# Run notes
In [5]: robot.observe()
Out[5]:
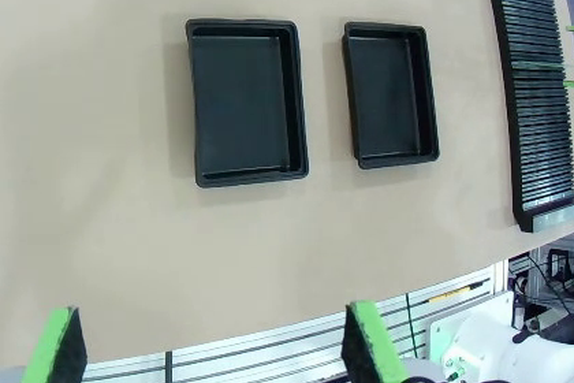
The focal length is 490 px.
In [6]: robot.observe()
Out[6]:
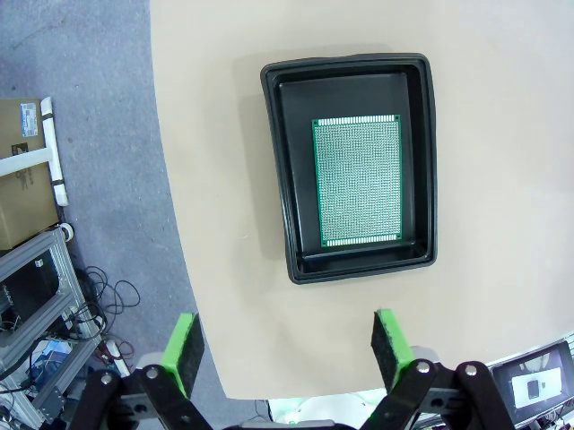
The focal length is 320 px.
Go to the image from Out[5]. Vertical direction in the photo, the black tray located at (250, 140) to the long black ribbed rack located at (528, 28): up.
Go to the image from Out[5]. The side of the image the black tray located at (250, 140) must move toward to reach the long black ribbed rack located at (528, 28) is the right.
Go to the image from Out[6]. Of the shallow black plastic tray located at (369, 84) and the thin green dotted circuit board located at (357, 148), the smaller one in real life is the thin green dotted circuit board.
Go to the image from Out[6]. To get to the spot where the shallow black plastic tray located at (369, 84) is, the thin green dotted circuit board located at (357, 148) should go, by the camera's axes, 0.009 m to the right, 0.054 m up and 0.020 m back.
